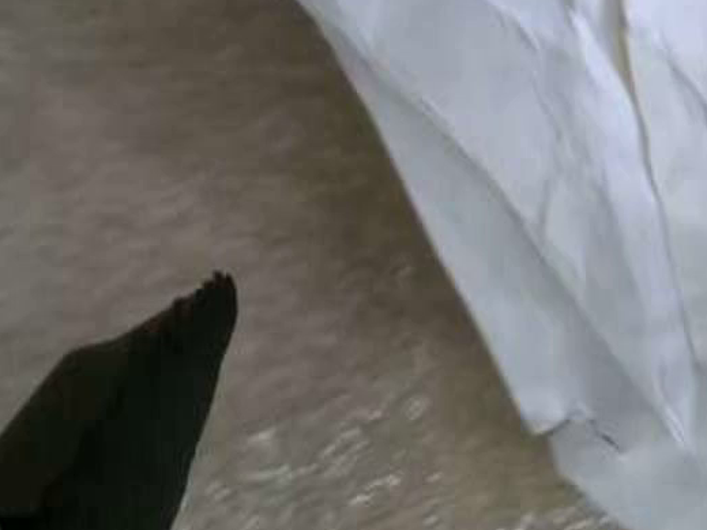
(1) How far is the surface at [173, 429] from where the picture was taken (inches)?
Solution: Approximately 4.1 in.
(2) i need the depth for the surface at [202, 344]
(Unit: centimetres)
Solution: Approximately 11.4 cm.
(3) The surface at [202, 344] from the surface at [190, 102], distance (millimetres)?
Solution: Approximately 70 mm.
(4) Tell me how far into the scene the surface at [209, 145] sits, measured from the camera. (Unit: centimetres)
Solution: Approximately 17.2 cm.
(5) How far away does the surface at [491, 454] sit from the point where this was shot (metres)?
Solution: Approximately 0.173 m.
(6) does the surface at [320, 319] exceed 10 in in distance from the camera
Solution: No.
